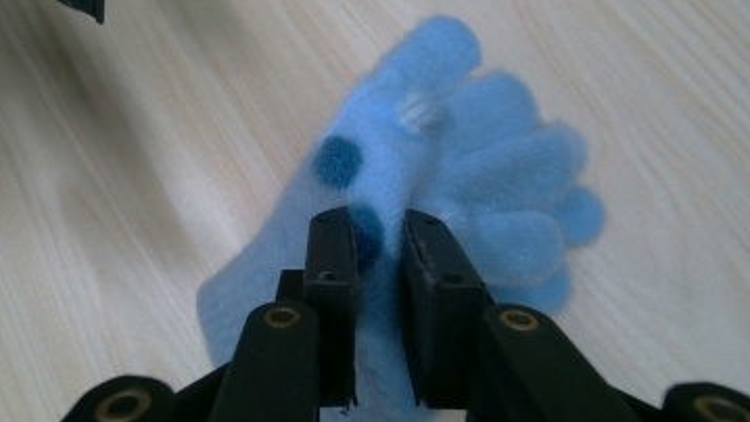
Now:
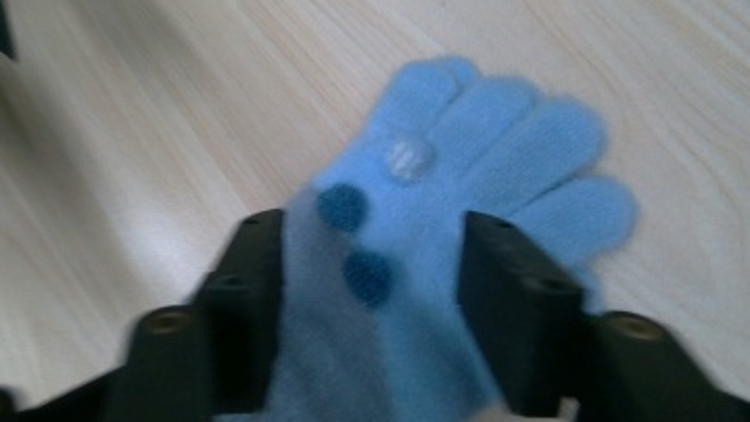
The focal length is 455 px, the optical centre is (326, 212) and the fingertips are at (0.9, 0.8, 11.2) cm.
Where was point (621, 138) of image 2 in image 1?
[598, 155]
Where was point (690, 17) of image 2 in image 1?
[664, 59]
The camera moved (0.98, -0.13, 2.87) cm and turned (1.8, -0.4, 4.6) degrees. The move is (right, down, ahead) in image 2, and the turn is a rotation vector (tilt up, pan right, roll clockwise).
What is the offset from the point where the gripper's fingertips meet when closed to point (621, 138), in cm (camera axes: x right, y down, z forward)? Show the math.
In image 1: (598, 155)
Lens distortion: small
With the camera's turn undone = (598, 155) rotated by (-1.8, 0.4, -4.6) degrees = (596, 148)
Shift in x = 596 - 621 = -25 px
Pixels from centre = 596 - 326 = 270 px
Depth = (focal length * move right - pixels from centre * move ahead) / shift = (455 * 0.98 - 270 * 2.87) / (-25) = (445.9 - 774.9) / (-25) = -329 / (-25) = 13.2 cm
Right of the camera ≈ 8.7 cm
Down from the camera ≈ -2.2 cm
From the fingertips = (right, down, depth) - fingertips = (8.7, -2.2, 13.2) - (0.9, 0.8, 11.2) = (7.8, -3.0, 2.0) cm
Would the fingertips close on that exact spot? no
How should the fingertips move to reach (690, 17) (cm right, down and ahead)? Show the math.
In image 1: (664, 59)
Lens distortion: small
With the camera's turn undone = (664, 59) rotated by (-1.8, 0.4, -4.6) degrees = (652, 48)
Shift in x = 652 - 690 = -38 px
Pixels from centre = 652 - 326 = 326 px
Depth = (focal length * move right - pixels from centre * move ahead) / shift = (455 * 0.98 - 326 * 2.87) / (-38) = (445.9 - 935.62) / (-38) = -489.72 / (-38) = 12.9 cm
Right of the camera = (x - centre x) * depth / focal length = (690 - 326) * 12.9 / 455 = 10.3 cm
Down from the camera = (y - centre y) * depth / focal length = (17 - 212) * 12.9 / 455 = -5.5 cm
From the fingertips = (right, down, depth) - fingertips = (10.3, -5.5, 12.9) - (0.9, 0.8, 11.2) = (9.4, -6.3, 1.7) cm
Would the fingertips close on that exact spot? no
